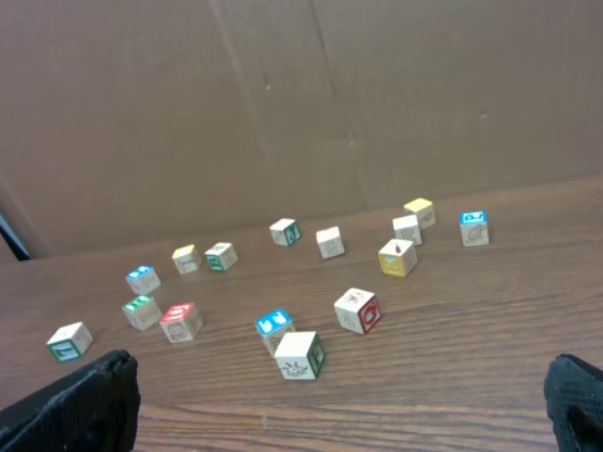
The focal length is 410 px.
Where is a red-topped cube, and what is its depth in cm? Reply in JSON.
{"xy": [180, 322], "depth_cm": 44.4}
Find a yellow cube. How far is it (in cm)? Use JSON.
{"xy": [396, 256], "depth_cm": 44.9}
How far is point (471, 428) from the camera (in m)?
0.274
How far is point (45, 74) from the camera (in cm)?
70.7
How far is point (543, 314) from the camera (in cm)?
35.1
